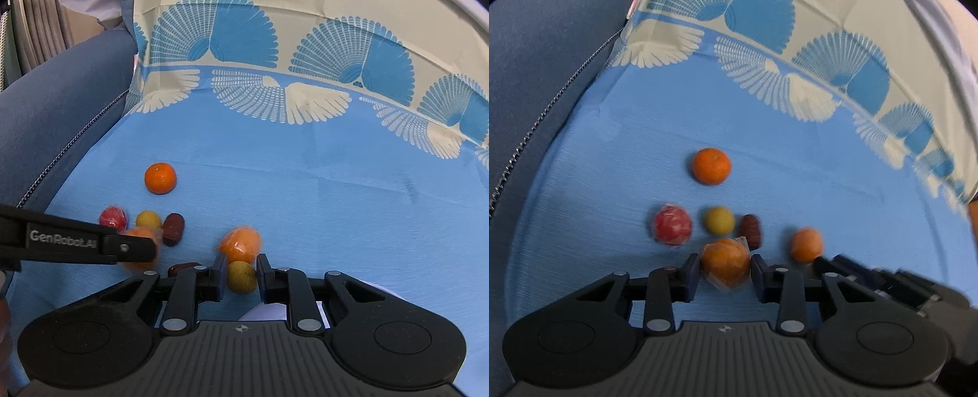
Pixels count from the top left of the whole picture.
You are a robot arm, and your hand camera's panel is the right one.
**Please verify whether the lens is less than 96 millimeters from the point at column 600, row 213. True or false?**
False

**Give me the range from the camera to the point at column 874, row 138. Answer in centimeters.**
About 44.1 centimeters from the camera.

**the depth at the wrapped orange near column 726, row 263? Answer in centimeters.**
Maybe 13.7 centimeters.

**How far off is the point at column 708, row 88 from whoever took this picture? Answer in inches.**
Around 11.7 inches.

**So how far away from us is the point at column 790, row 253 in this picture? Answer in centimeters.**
It's 22.6 centimeters away.

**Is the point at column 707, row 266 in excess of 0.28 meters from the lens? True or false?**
False

